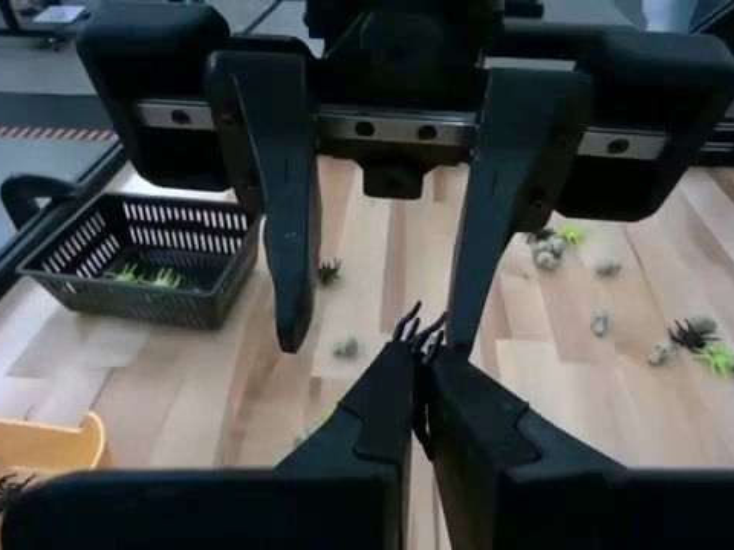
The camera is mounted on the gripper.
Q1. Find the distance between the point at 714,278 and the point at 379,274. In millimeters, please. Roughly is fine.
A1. 285 millimeters.

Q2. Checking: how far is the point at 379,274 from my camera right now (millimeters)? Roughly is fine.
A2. 427 millimeters.

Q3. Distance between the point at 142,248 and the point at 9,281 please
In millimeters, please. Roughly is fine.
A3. 108 millimeters.

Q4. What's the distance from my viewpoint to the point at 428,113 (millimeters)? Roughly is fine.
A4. 155 millimeters.

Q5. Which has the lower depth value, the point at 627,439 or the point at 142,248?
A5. The point at 627,439.

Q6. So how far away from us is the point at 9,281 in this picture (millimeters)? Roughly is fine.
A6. 419 millimeters.

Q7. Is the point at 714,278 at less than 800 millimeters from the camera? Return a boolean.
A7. True

